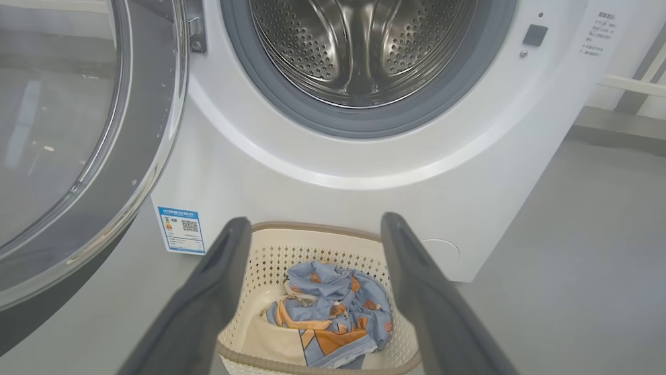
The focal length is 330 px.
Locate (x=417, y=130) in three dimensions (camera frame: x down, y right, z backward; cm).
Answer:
(-7.5, 11.1, -44.1)

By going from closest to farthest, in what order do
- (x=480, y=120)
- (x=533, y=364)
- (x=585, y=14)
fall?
(x=585, y=14), (x=480, y=120), (x=533, y=364)

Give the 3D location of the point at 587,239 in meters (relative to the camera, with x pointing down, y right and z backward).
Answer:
(0.123, 0.598, -0.796)

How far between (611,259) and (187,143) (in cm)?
90.1

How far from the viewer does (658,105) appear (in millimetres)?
1324

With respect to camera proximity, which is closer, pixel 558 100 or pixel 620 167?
pixel 558 100

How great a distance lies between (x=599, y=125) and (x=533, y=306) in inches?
38.78

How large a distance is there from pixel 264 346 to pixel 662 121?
70.32 inches

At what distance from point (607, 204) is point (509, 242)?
1.389ft

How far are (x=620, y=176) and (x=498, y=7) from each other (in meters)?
1.057

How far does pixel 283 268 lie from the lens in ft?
1.807

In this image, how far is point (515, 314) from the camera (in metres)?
0.605

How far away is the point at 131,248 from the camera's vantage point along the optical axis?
1.939 ft

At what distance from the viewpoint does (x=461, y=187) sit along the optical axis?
47.7 cm

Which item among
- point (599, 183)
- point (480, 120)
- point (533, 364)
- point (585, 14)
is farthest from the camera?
point (599, 183)

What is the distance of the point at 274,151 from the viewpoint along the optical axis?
45.8 cm

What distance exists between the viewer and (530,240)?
767 mm

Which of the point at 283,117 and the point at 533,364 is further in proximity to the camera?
the point at 533,364

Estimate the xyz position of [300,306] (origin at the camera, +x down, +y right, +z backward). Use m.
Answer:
(0.166, -0.045, -0.473)

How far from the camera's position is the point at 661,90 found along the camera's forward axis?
1.218m

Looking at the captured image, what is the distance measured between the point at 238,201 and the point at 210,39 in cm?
23.2

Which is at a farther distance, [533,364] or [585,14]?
[533,364]

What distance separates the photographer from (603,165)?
3.665 feet
